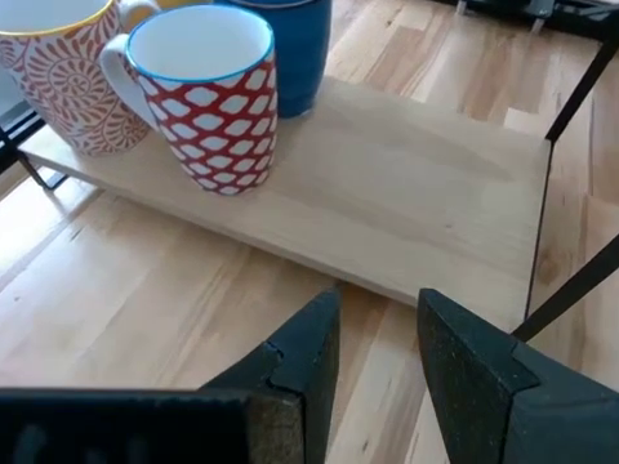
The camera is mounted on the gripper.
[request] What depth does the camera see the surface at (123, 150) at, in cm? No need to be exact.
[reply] 34 cm
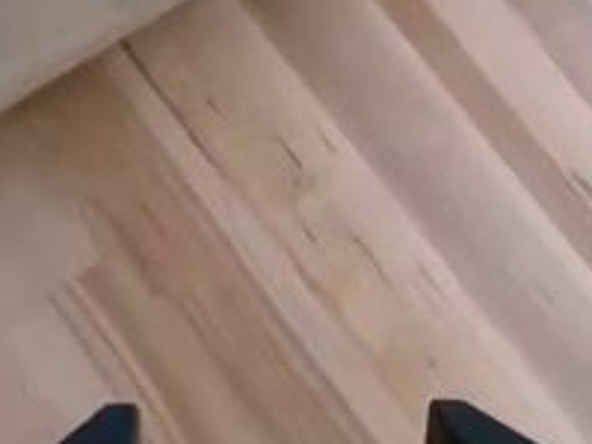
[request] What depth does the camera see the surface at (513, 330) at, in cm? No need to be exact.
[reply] 34 cm
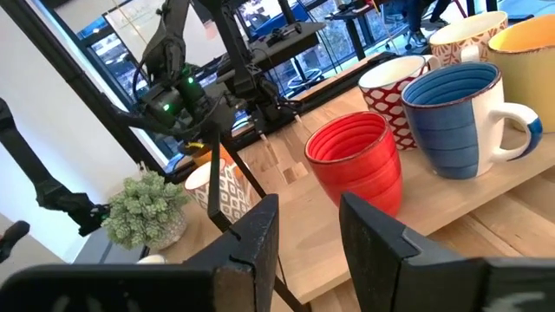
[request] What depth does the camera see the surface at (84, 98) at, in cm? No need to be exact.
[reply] 66 cm
